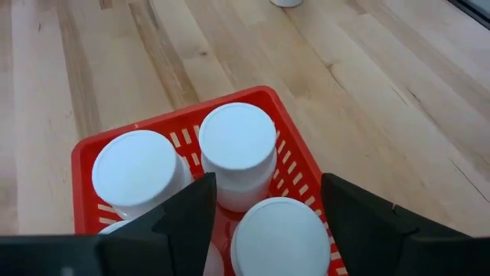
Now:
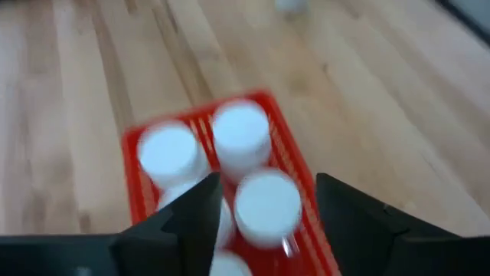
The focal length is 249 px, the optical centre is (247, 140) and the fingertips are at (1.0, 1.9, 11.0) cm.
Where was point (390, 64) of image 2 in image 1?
[403, 61]
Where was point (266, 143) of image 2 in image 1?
[269, 156]
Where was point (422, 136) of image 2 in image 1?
[446, 139]
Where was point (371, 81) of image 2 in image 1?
[384, 81]
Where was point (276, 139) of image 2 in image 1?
[281, 148]
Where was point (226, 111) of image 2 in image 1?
[216, 114]
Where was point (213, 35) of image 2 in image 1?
[201, 31]
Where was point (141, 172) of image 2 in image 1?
[93, 197]
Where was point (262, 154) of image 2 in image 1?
[265, 171]
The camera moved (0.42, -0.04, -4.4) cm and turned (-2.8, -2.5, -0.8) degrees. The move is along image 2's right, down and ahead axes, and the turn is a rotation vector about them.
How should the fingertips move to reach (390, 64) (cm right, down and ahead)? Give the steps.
Same point in image 1: (403, 61)
Lens distortion: small
Corrected for the turn = (403, 61) rotated by (2.8, 2.5, 0.8) degrees = (423, 47)
Disparity in x = 423 - 390 = 33 px
Pixels from centre = 423 - 247 = 176 px
Depth = (focal length · move right - pixels from centre · move ahead) / disparity = (249 · 0.42 - 176 · (-4.4)) / 33 = (104.58 - (-774.4)) / 33 = 878.98 / 33 = 26.6 cm
Right of the camera ≈ 15.5 cm
Down from the camera ≈ -8.3 cm
From the fingertips = (right, down, depth) - fingertips = (15.5, -8.3, 26.6) - (1.0, 1.9, 11.0) = (14.5, -10.2, 15.6) cm
If I closed now, would that point be between the fingertips? no
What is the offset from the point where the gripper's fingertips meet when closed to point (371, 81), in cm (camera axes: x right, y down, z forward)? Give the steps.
Same point in image 1: (384, 81)
Lens distortion: small
Corrected for the turn = (384, 81) rotated by (2.8, 2.5, 0.8) degrees = (401, 68)
Disparity in x = 401 - 371 = 30 px
Pixels from centre = 401 - 247 = 154 px
Depth = (focal length · move right - pixels from centre · move ahead) / disparity = (249 · 0.42 - 154 · (-4.4)) / 30 = (104.58 - (-677.6)) / 30 = 782.18 / 30 = 26.1 cm
Right of the camera ≈ 13.2 cm
Down from the camera ≈ -6.2 cm
From the fingertips = (right, down, depth) - fingertips = (13.2, -6.2, 26.1) - (1.0, 1.9, 11.0) = (12.2, -8.1, 15.1) cm
If I closed now, would that point be between the fingertips? no
